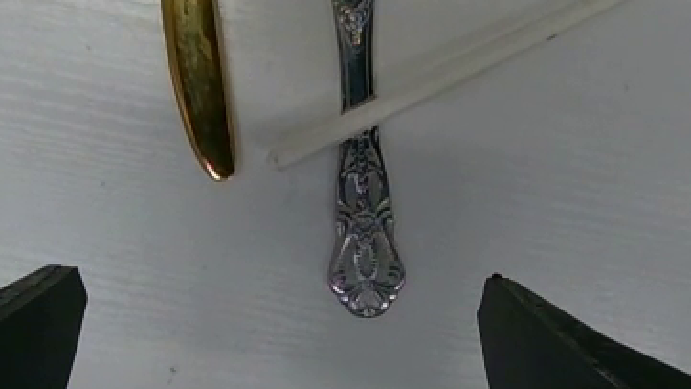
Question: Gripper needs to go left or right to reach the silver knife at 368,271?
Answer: right

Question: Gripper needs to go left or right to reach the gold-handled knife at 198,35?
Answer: left

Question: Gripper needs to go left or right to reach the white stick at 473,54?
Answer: right

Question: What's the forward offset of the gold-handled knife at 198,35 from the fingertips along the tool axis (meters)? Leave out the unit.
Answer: 0.109

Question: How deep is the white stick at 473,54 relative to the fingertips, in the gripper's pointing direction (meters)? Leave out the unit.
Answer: 0.111

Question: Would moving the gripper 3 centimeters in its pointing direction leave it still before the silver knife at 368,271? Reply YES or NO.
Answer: YES

